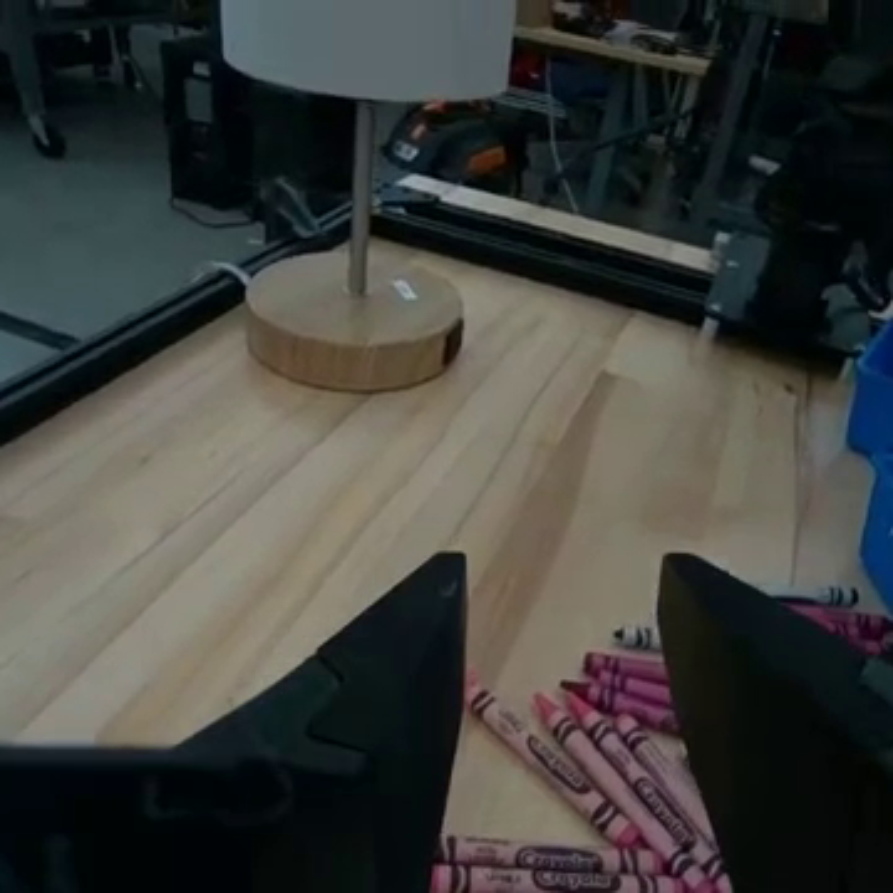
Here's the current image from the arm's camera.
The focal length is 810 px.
<question>how much do we shift the wrist sideways to center the fingers on the lamp
A) left 97mm
B) right 97mm</question>
<answer>A</answer>
<question>In the gripper's own frame, what's the up/down move from the current aim to the crayon located at (566, 780)?
A) up 154mm
B) down 154mm</question>
<answer>B</answer>
<question>The lamp: how far in front of the fingers, along the direction the hand points?
A) 388mm
B) 233mm</question>
<answer>A</answer>
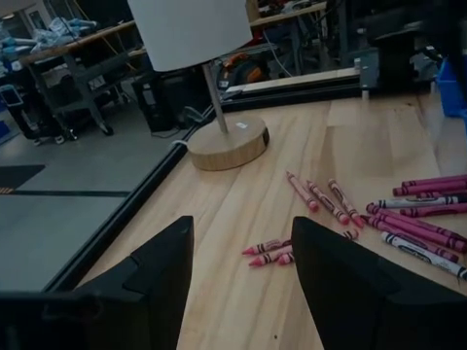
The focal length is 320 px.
<question>how much do we shift the wrist sideways to center the fingers on the thin crayon located at (313, 205)
A) right 102mm
B) left 102mm</question>
<answer>A</answer>
<question>The thin crayon located at (313, 205): how far in front of the fingers, along the direction the hand points?
A) 442mm
B) 238mm
C) 821mm</question>
<answer>B</answer>
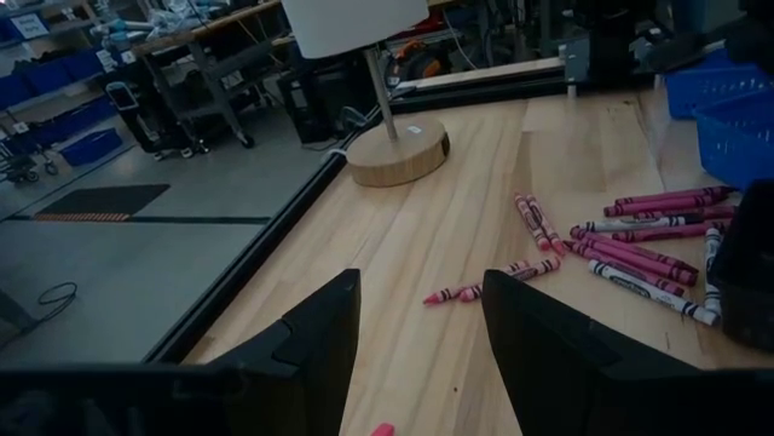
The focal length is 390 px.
<question>how much do we shift the wrist sideways to center the fingers on the thin crayon located at (600, 268)
A) right 149mm
B) left 149mm</question>
<answer>A</answer>
<question>The thin crayon located at (600, 268): how far in front of the fingers, along the direction the hand points?
A) 110mm
B) 169mm</question>
<answer>B</answer>
